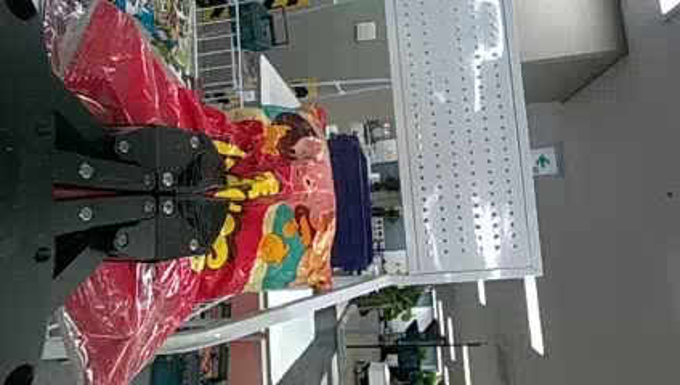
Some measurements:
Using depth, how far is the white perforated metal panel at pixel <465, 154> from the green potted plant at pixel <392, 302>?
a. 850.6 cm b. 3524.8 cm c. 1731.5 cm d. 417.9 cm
a. 850.6 cm
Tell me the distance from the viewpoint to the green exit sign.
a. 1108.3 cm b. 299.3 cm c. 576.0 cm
b. 299.3 cm
